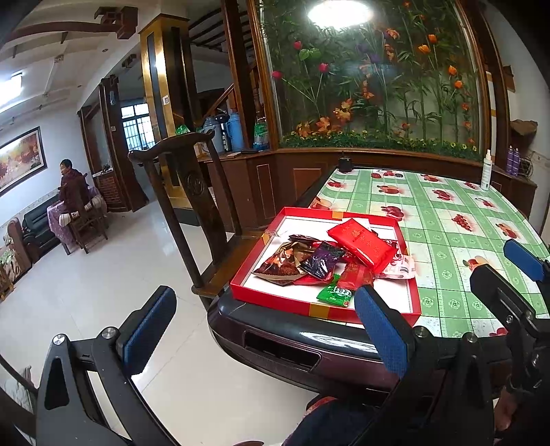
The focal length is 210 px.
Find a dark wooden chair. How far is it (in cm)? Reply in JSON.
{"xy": [207, 214], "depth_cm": 77.7}
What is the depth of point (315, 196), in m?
0.599
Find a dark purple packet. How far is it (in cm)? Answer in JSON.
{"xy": [321, 261], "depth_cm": 28.4}
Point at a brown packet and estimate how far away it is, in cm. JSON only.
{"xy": [278, 266], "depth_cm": 29.6}
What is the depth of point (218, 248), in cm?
82.5
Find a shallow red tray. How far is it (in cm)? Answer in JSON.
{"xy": [275, 300], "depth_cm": 26.0}
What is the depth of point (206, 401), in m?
0.695
